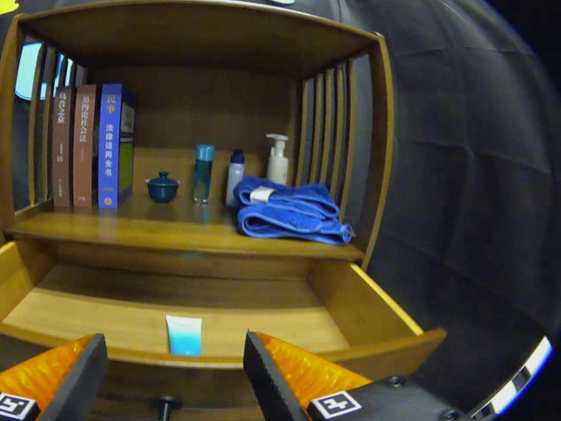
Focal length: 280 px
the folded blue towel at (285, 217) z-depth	16.8in
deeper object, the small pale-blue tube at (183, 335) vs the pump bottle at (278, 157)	the pump bottle
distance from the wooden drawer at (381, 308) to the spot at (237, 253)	7.9in
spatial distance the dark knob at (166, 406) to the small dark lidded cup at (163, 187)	18.6in
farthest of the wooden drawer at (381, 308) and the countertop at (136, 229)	the countertop
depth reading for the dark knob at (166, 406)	5.9in
